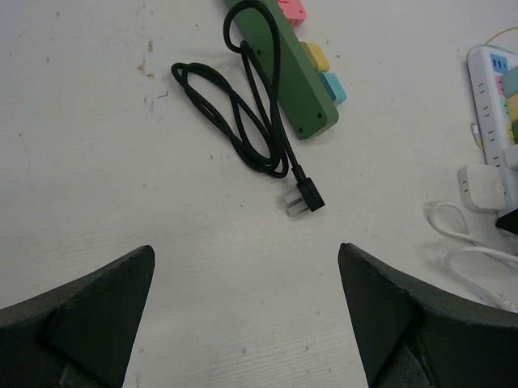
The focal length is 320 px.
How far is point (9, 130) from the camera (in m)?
0.298
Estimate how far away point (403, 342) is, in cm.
8.3
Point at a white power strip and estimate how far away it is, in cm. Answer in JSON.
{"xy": [488, 62], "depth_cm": 49.6}
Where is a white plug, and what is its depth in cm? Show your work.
Pixel: (482, 191)
Edge pixels: (478, 165), (485, 212)
Apparent span = √((485 − 478)² + (212 − 165)²) = 48 px
Real span ≈ 7.0 cm
Depth = focal length × real span / apparent span = 320 × 7.0 / 48 = 46.7 cm
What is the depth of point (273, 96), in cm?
31.7
